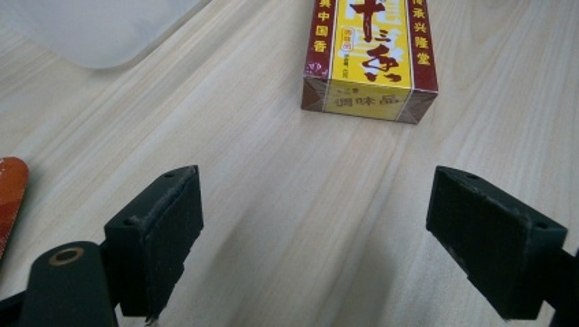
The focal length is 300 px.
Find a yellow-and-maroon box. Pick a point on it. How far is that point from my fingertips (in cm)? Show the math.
Where the fingertips would meet: pixel (314, 183), depth ~ 11.4 cm
Yellow-and-maroon box: pixel (369, 71), depth ~ 13.0 cm
Forward = object depth - fingertip depth = 13.0 - 11.4 = 1.6 cm
Right of the fingertips ~ 2.5 cm
Down from the fingertips ~ -4.8 cm
Distance = sqrt(forward**2 + right**2 + down**2) = sqrt(1.6**2 + 2.5**2 + (-4.8)**2) = 5.6 cm
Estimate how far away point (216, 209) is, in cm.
12.5
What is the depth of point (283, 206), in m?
0.126
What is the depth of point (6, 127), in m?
0.140
